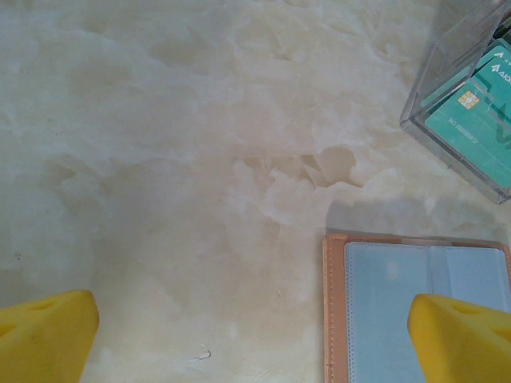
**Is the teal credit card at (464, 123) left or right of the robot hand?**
right

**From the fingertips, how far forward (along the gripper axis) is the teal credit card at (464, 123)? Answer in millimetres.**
146 mm

